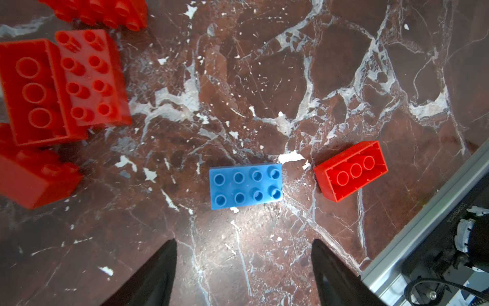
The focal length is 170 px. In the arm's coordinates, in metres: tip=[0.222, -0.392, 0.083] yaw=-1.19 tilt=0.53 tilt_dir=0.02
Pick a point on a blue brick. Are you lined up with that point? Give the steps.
Blue brick: at (242, 185)
Spot straight below the gripper: (228, 209)
Gap right in the picture ~ 0.010 m
Gap up in the picture ~ 0.024 m
Picture right, in the arm's axes = (cos(yaw), sin(yaw)) = (cos(-1.19), sin(-1.19)) = (0.372, -0.928)
Picture up, in the arm's axes = (-sin(yaw), cos(yaw)) = (0.928, 0.372)
Move = gap right * picture right + gap up * picture up = 0.010 * (0.372, -0.928) + 0.024 * (0.928, 0.372) = (0.026, 0.000) m
Target = tip + move = (0.222, -0.392) + (0.026, 0.000) = (0.248, -0.392) m
Distance to move = sqrt(0.026**2 + 0.000**2) = 0.026 m
Lined up (within 0.02 m)? 0.026 >= 0.02, so no
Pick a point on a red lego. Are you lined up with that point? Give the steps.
Red lego: at (357, 166)
Spot straight below the gripper: (228, 209)
Gap right in the picture ~ 0.123 m
Gap up in the picture ~ 0.039 m
Picture right, in the arm's axes = (cos(yaw), sin(yaw)) = (cos(-1.19), sin(-1.19)) = (0.372, -0.928)
Picture up, in the arm's axes = (-sin(yaw), cos(yaw)) = (0.928, 0.372)
Move = gap right * picture right + gap up * picture up = 0.123 * (0.372, -0.928) + 0.039 * (0.928, 0.372) = (0.082, -0.100) m
Target = tip + move = (0.222, -0.392) + (0.082, -0.100) = (0.304, -0.492) m
Distance to move = sqrt(0.082**2 + (-0.100)**2) = 0.129 m
Lined up (within 0.02 m)? 0.129 >= 0.02, so no
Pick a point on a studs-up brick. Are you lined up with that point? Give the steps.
Studs-up brick: at (90, 61)
Spot straight below the gripper: (228, 209)
Gap right in the picture ~ -0.101 m
Gap up in the picture ~ 0.111 m
Picture right, in the arm's axes = (cos(yaw), sin(yaw)) = (cos(-1.19), sin(-1.19)) = (0.372, -0.928)
Picture up, in the arm's axes = (-sin(yaw), cos(yaw)) = (0.928, 0.372)
Move = gap right * picture right + gap up * picture up = -0.101 * (0.372, -0.928) + 0.111 * (0.928, 0.372) = (0.065, 0.135) m
Target = tip + move = (0.222, -0.392) + (0.065, 0.135) = (0.287, -0.257) m
Distance to move = sqrt(0.065**2 + 0.135**2) = 0.150 m
Lined up (within 0.02 m)? 0.150 >= 0.02, so no
